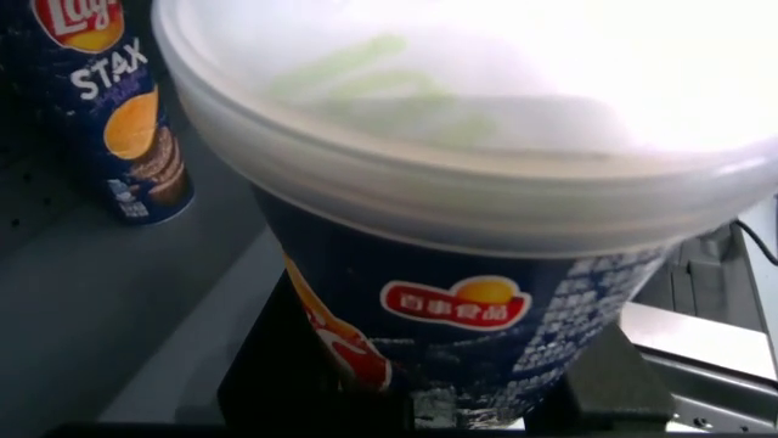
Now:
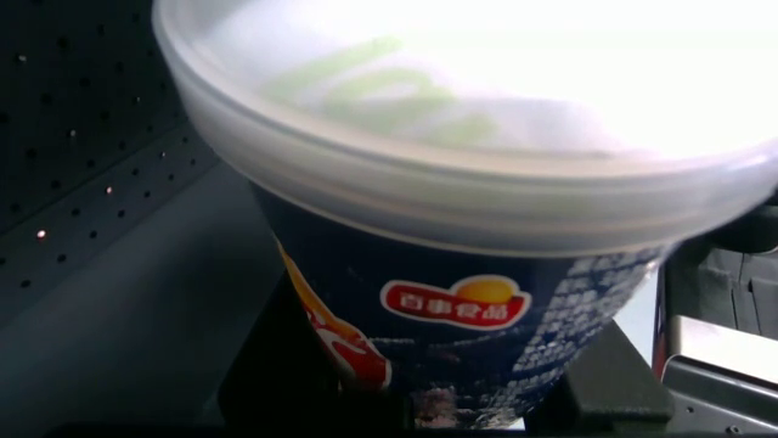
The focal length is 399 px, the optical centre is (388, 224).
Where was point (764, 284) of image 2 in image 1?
[703, 265]
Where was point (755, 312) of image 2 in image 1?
[692, 294]
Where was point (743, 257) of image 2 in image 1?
hidden
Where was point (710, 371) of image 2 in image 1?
[646, 355]
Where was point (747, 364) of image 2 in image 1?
[681, 346]
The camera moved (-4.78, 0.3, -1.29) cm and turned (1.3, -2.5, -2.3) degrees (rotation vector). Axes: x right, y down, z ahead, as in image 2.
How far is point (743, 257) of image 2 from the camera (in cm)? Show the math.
Match in image 1: hidden, so can't triangulate
Depth by eye ≈ 43.3 cm
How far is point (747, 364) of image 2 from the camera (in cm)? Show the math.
Match in image 1: (681, 346)
Lens distortion: small
With the camera's turn undone = (681, 346) rotated by (-1.3, 2.5, 2.3) degrees = (706, 373)
Shift in x = 706 - 747 = -41 px
Pixels from centre = 706 - 388 = 318 px
Depth = (focal length · move right - pixels from centre · move ahead) / shift = (399 · (-4.78) - 318 · (-1.29)) / (-41) = (-1907.22 - (-410.22)) / (-41) = -1497 / (-41) = 36.5 cm
